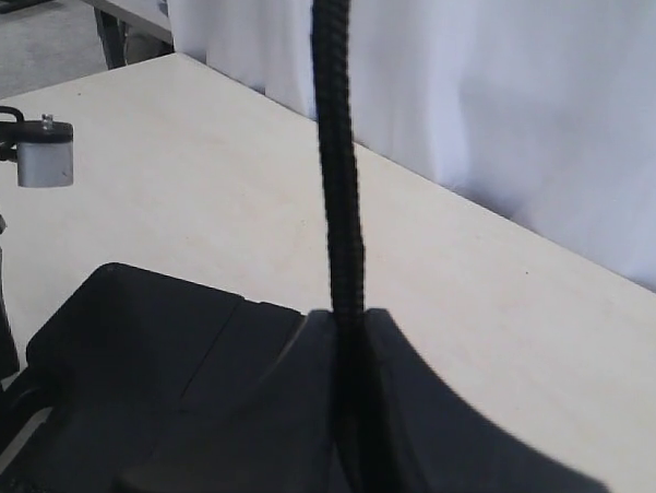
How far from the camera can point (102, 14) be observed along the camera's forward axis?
1.11 metres

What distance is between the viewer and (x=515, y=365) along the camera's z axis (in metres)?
0.39

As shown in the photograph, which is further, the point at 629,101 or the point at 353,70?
the point at 353,70

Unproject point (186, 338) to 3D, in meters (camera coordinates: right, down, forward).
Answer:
(-0.083, 0.054, 0.321)

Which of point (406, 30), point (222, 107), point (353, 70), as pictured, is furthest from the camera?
point (222, 107)

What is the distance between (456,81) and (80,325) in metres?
0.39

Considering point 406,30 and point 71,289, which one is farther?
point 406,30

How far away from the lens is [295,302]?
432 millimetres

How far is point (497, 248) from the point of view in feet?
1.62

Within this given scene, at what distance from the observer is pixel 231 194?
1.782 ft

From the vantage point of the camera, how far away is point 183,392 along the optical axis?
0.29 meters

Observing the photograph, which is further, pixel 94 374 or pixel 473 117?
pixel 473 117

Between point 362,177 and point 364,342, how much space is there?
48.0 cm

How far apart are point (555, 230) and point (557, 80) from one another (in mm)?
140

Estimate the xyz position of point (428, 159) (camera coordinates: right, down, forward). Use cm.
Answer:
(10.7, -9.3, 57.0)

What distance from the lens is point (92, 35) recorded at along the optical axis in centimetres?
295.9

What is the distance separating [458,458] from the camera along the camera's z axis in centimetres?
6.5

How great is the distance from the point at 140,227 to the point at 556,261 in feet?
1.24

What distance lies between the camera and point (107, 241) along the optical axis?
47.9cm

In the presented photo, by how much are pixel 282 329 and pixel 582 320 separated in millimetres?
252

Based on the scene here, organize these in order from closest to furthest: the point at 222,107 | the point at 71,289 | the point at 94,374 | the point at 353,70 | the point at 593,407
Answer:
1. the point at 94,374
2. the point at 593,407
3. the point at 71,289
4. the point at 353,70
5. the point at 222,107

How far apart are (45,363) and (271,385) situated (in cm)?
26.9

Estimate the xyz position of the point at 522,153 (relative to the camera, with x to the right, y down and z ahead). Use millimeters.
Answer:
(181, -86, 497)
